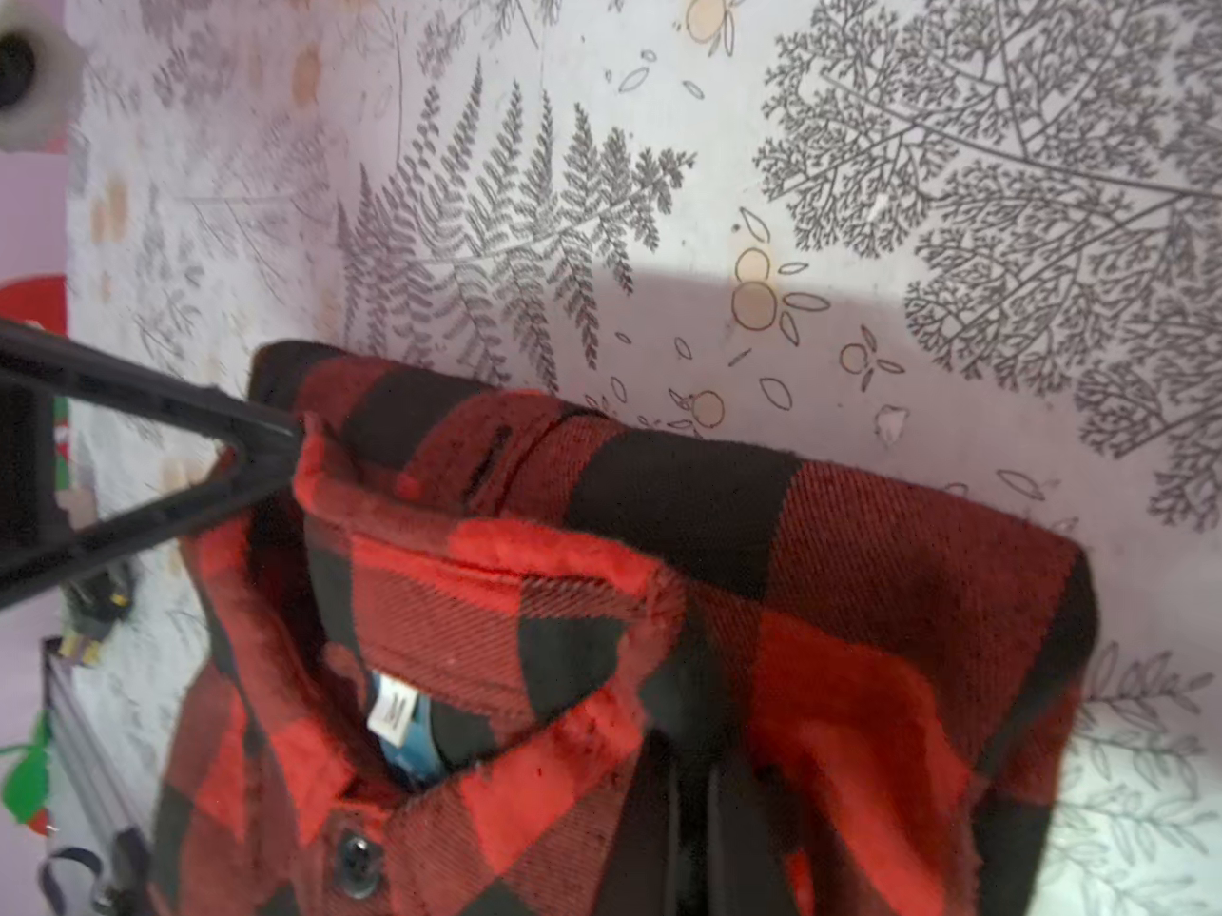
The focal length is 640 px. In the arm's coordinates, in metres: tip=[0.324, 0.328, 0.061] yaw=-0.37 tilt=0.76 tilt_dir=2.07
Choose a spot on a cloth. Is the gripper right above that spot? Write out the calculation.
Cloth: at (608, 584)
Going straight down, the gripper lands at: (745, 727)
Gap right in the picture ≈ -0.014 m
Gap up in the picture ≈ 0.025 m
Picture right, in the arm's axes = (cos(yaw), sin(yaw)) = (cos(-0.37), sin(-0.37)) = (0.932, -0.362)
Picture up, in the arm's axes = (-sin(yaw), cos(yaw)) = (0.362, 0.932)
Move = gap right · picture right + gap up · picture up = -0.014 · (0.932, -0.362) + 0.025 · (0.362, 0.932) = (-0.004, 0.028) m
Goal = tip + move = (0.324, 0.328) + (-0.004, 0.028) = (0.320, 0.356) m
Distance to move = √((-0.004)² + 0.028²) = 0.028 m
Lined up (within 0.02 m)? 0.028 ≥ 0.02, so no
